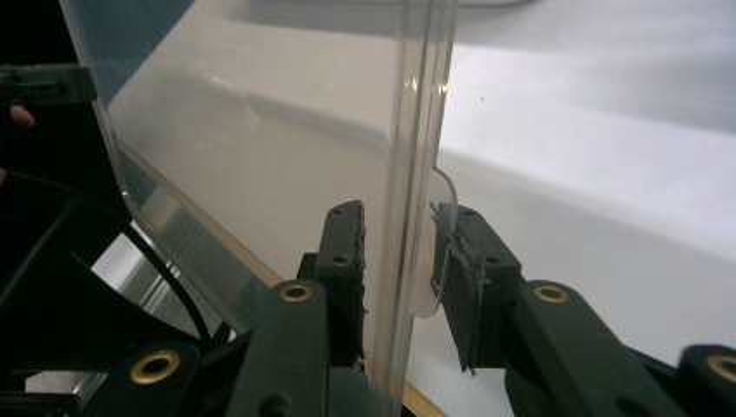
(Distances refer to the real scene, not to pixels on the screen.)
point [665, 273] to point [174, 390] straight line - 131 millimetres
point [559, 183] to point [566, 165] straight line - 8 millimetres
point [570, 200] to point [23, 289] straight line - 381 millimetres
